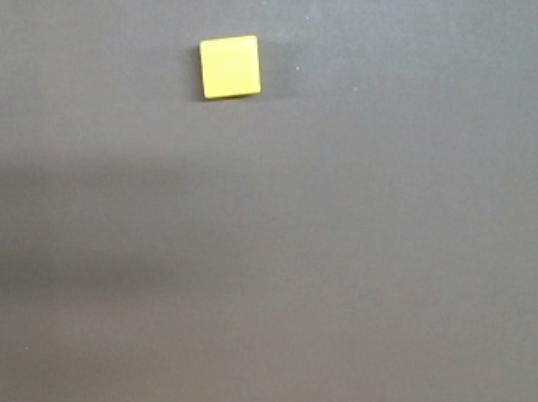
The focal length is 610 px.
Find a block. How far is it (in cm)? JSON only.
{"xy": [230, 66], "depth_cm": 53.4}
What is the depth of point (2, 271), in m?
0.643
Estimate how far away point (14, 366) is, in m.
0.671
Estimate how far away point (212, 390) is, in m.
0.661
